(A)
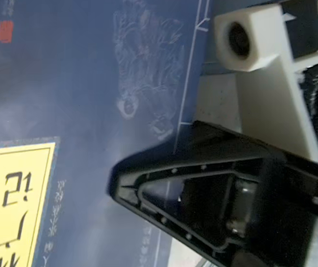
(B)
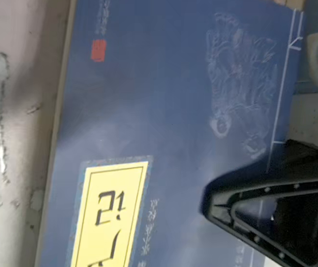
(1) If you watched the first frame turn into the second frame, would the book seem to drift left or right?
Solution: right
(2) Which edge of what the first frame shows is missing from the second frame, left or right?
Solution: right
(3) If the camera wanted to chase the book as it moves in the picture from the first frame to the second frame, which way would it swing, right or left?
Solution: right
